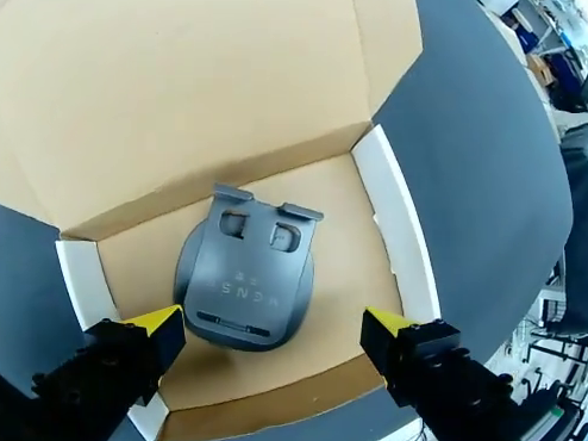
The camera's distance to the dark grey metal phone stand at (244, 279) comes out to 125 millimetres.
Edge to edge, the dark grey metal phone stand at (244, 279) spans 80 millimetres.
